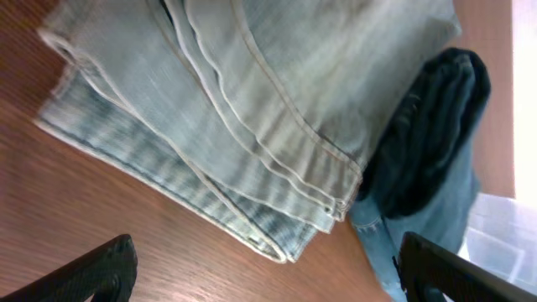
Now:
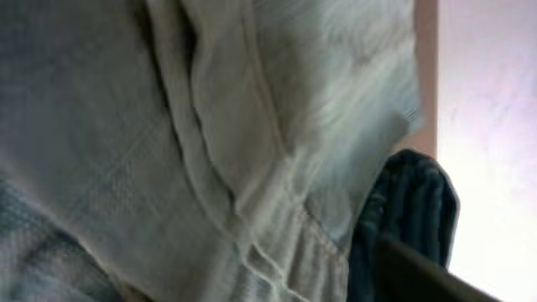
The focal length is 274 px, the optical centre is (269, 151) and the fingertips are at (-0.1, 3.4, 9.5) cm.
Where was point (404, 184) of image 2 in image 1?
[437, 83]
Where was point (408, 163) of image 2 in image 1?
[447, 60]
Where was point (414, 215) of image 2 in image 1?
[441, 108]
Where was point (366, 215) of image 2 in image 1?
[401, 111]
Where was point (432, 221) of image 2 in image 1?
[457, 112]
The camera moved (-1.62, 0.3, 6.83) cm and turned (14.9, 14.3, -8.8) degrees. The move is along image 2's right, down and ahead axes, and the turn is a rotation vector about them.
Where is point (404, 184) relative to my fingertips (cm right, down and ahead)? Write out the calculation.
Match in image 1: (437, 83)
Lens distortion: small
Corrected for the turn = (437, 83) rotated by (-14.9, -14.3, 8.8) degrees = (354, 177)
Disparity in x = 354 - 404 = -50 px
Pixels from centre = 354 - 269 = 85 px
Depth = (focal length × move right - pixels from centre × move ahead) / disparity = (274 × (-1.62) - 85 × 6.83) / (-50) = (-443.88 - 580.55) / (-50) = -1024.43 / (-50) = 20.5 cm
Right of the camera = (x - centre x) × depth / focal length = (404 - 269) × 20.5 / 274 = 10.1 cm
Down from the camera = (y - centre y) × depth / focal length = (184 - 151) × 20.5 / 274 = 2.5 cm
From the fingertips = (right, down, depth) - fingertips = (10.1, 2.5, 20.5) - (-0.1, 3.4, 9.5) = (10.2, -0.9, 11.0) cm
Between the fingers? no
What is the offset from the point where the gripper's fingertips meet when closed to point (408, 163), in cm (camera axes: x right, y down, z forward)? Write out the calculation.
Match in image 1: (447, 60)
Lens distortion: small
Corrected for the turn = (447, 60) rotated by (-14.9, -14.3, 8.8) degrees = (362, 159)
Disparity in x = 362 - 408 = -46 px
Pixels from centre = 362 - 269 = 93 px
Depth = (focal length × move right - pixels from centre × move ahead) / disparity = (274 × (-1.62) - 93 × 6.83) / (-46) = (-443.88 - 635.19) / (-46) = -1079.07 / (-46) = 23.5 cm
Right of the camera = (x - centre x) × depth / focal length = (408 - 269) × 23.5 / 274 = 11.9 cm
Down from the camera = (y - centre y) × depth / focal length = (163 - 151) × 23.5 / 274 = 1.0 cm
From the fingertips = (right, down, depth) - fingertips = (11.9, 1.0, 23.5) - (-0.1, 3.4, 9.5) = (12.0, -2.4, 14.0) cm
Between the fingers? no
